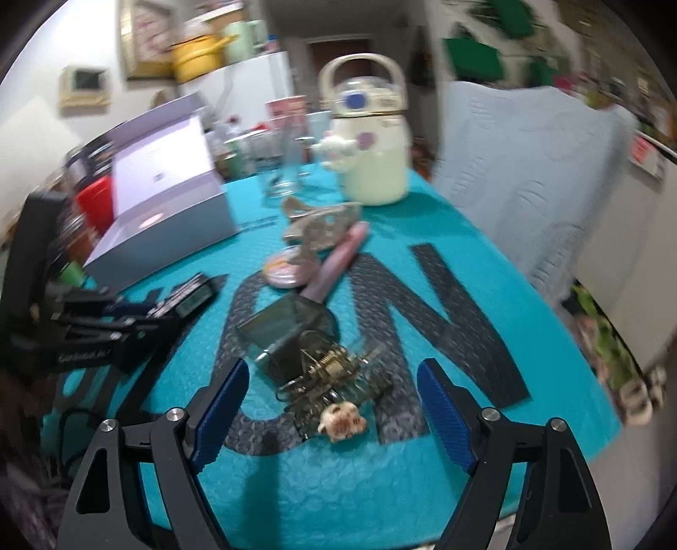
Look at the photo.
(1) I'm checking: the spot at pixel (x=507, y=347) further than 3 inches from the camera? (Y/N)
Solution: Y
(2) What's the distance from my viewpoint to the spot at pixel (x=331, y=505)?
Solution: 3.4 inches
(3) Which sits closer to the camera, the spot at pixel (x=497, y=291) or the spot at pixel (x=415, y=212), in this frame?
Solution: The spot at pixel (x=497, y=291)
